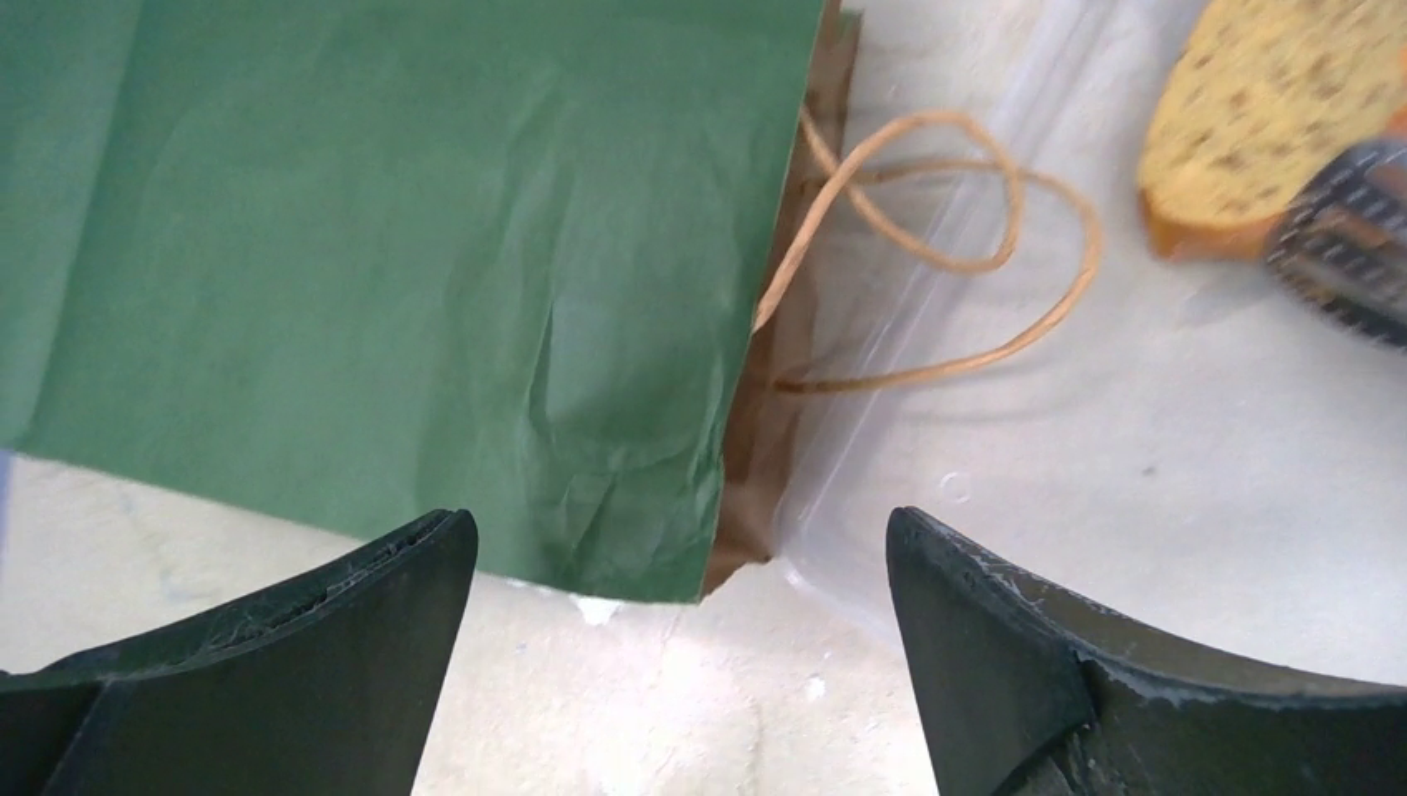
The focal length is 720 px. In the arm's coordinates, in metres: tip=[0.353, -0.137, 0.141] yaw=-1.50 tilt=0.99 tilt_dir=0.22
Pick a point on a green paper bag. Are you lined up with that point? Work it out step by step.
Green paper bag: pixel (389, 216)
Where the gripper would land, going straight down: (703, 518)
Error right in the picture ≈ -0.085 m
Error up in the picture ≈ 0.080 m
Picture right, in the arm's axes = (cos(yaw), sin(yaw)) = (cos(-1.50), sin(-1.50)) = (0.071, -0.997)
Picture up, in the arm's axes = (-sin(yaw), cos(yaw)) = (0.997, 0.071)
Move = error right · picture right + error up · picture up = -0.085 · (0.071, -0.997) + 0.080 · (0.997, 0.071) = (0.074, 0.090) m
New position = tip + move = (0.353, -0.137) + (0.074, 0.090) = (0.427, -0.047) m
Distance to move = √(0.074² + 0.090²) = 0.117 m
Lined up (within 0.02 m)? 0.117 ≥ 0.02, so no
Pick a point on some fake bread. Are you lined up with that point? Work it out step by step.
Fake bread: pixel (1286, 83)
Where the gripper would land, going straight down: (703, 518)
Error right in the picture ≈ 0.157 m
Error up in the picture ≈ 0.120 m
Picture right, in the arm's axes = (cos(yaw), sin(yaw)) = (cos(-1.50), sin(-1.50)) = (0.071, -0.997)
Picture up, in the arm's axes = (-sin(yaw), cos(yaw)) = (0.997, 0.071)
Move = error right · picture right + error up · picture up = 0.157 · (0.071, -0.997) + 0.120 · (0.997, 0.071) = (0.131, -0.148) m
New position = tip + move = (0.353, -0.137) + (0.131, -0.148) = (0.484, -0.285) m
Distance to move = √(0.131² + (-0.148)²) = 0.198 m
Lined up (within 0.02 m)? 0.198 ≥ 0.02, so no
